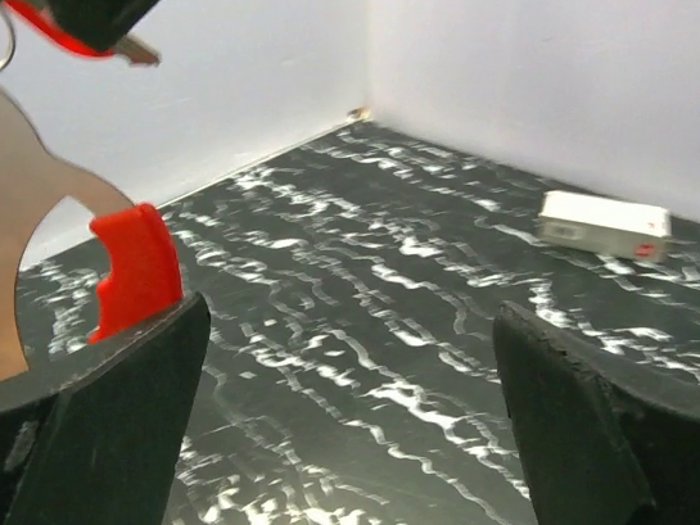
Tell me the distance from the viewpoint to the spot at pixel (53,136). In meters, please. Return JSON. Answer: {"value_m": 0.523}
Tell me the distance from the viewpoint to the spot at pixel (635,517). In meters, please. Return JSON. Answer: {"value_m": 0.076}
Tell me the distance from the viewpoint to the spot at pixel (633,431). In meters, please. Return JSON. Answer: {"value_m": 0.076}
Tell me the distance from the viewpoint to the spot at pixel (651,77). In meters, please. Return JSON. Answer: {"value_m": 0.549}
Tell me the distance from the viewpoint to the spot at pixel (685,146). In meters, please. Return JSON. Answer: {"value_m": 0.557}
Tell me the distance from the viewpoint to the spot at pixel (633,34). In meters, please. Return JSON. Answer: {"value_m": 0.542}
